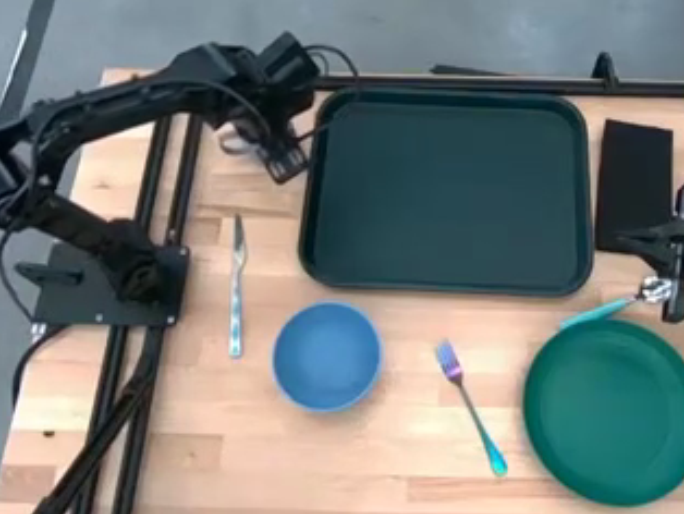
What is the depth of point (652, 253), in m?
0.873
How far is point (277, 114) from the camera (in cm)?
91.5
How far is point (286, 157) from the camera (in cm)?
94.7
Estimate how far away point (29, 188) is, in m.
0.676
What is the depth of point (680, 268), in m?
0.875
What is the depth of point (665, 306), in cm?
88.9
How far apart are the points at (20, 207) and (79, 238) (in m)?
0.140
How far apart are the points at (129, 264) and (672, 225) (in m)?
0.701
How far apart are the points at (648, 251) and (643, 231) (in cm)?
2.6
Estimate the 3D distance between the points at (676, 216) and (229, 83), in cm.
56.3
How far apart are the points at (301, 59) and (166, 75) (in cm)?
16.5
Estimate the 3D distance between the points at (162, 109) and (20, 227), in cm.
18.7
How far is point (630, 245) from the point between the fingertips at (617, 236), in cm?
2.1
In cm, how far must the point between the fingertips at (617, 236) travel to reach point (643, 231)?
3.3
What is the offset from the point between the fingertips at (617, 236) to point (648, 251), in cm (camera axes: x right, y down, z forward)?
3.3, 1.8, -2.0
